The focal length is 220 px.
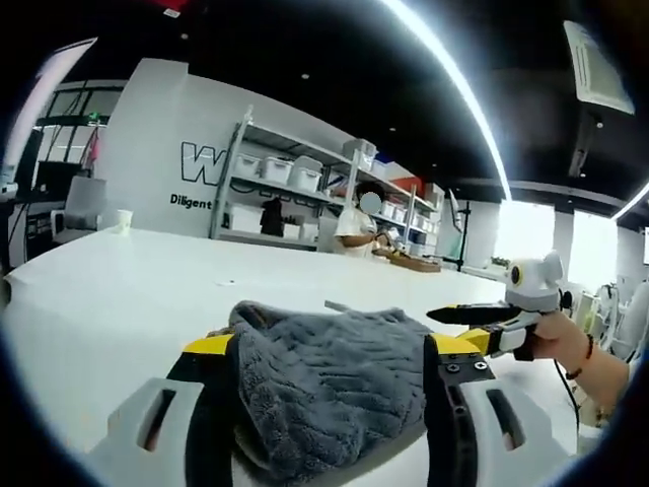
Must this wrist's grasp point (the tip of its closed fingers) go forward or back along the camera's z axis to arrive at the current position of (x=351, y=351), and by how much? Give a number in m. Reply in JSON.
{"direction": "forward", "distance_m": 0.045}

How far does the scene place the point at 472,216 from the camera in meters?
5.003

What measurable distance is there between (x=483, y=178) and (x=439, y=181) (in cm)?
115.7

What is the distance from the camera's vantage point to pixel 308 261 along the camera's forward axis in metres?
0.861

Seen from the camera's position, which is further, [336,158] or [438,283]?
[336,158]

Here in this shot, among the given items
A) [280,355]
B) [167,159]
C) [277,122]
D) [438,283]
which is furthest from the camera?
[277,122]

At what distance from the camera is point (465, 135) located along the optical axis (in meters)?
2.594

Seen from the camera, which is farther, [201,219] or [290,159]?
[290,159]

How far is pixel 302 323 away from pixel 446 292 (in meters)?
0.693

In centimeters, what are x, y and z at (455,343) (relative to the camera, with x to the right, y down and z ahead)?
(6.5, 5.2, 8.7)

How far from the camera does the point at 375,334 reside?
20.6cm

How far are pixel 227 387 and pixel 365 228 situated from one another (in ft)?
5.293

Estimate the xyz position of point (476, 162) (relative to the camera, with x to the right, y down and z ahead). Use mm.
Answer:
(2944, -1586, 3306)

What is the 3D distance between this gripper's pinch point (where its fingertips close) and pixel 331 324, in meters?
0.093

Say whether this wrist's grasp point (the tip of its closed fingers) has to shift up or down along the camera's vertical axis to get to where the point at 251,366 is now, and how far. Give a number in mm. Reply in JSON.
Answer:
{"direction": "down", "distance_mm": 27}

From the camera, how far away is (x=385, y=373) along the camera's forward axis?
13.6 centimetres

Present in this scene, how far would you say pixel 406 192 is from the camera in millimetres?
3452

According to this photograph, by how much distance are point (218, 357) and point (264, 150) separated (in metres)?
2.790

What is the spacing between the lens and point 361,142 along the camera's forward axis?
9.056ft

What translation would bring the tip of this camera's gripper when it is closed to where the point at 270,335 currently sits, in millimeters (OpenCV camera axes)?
(-50, 33, 51)

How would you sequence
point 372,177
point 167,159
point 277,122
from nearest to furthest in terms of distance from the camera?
point 167,159 → point 277,122 → point 372,177

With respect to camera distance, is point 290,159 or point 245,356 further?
point 290,159

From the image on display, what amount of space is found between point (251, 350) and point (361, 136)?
3809 mm

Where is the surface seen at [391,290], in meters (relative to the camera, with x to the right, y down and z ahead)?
(0.189, 0.143, 0.606)

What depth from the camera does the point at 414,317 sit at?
15.63 inches

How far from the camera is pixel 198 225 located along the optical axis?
7.245 ft

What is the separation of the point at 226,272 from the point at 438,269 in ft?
4.439
